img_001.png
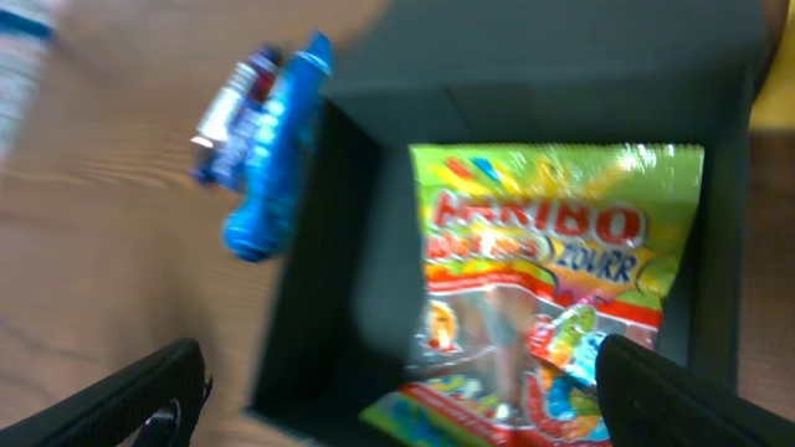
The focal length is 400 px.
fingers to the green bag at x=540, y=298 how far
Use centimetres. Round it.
Distance from the claw tips to the green bag at x=540, y=298 is estimated at 14 centimetres.

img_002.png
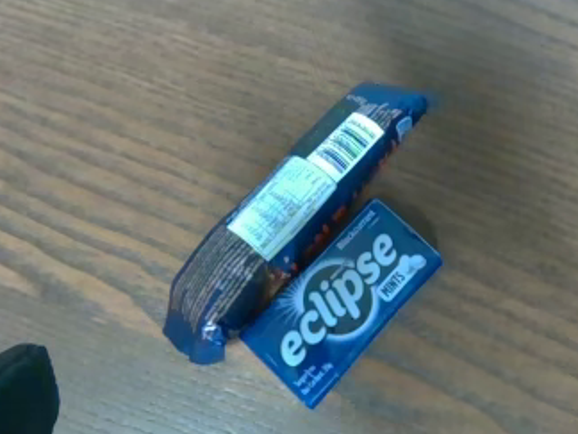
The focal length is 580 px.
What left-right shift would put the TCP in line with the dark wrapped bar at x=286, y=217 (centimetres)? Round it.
I need to move sideways to line up with the dark wrapped bar at x=286, y=217, and the move is 1 centimetre to the left.

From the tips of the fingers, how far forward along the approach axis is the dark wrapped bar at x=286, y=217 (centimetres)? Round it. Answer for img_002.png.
Depth-wise, along the approach, the dark wrapped bar at x=286, y=217 lies in front of the fingers by 12 centimetres.

